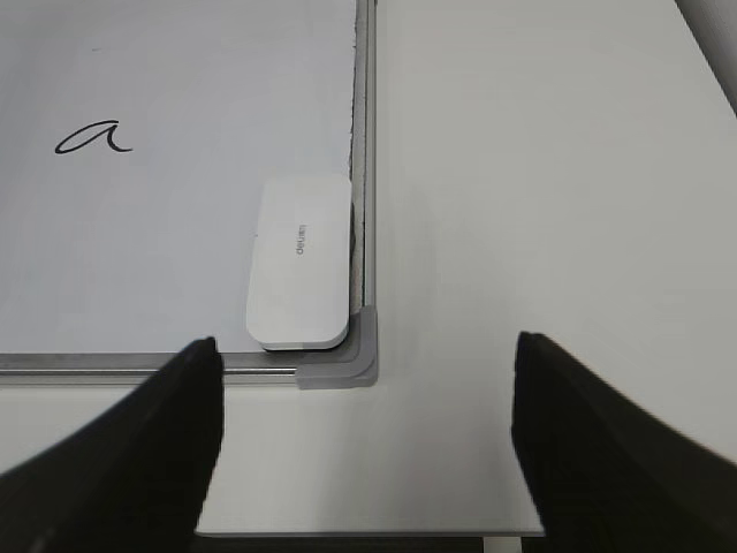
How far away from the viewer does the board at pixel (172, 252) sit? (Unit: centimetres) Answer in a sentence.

Along the camera's viewing axis, the board at pixel (172, 252) is 38.6 centimetres out.

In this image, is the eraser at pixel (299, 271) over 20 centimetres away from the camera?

yes

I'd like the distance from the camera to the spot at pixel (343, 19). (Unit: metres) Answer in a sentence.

Relative to the camera, the spot at pixel (343, 19) sits at a depth of 0.532 metres.

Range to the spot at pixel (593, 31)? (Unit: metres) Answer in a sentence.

The camera is separated from the spot at pixel (593, 31) by 0.511 metres.

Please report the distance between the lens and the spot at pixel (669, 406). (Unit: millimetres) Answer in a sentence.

The spot at pixel (669, 406) is at a depth of 317 millimetres.

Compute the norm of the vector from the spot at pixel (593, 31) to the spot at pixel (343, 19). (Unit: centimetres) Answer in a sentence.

From the spot at pixel (593, 31) to the spot at pixel (343, 19) it is 22.7 centimetres.

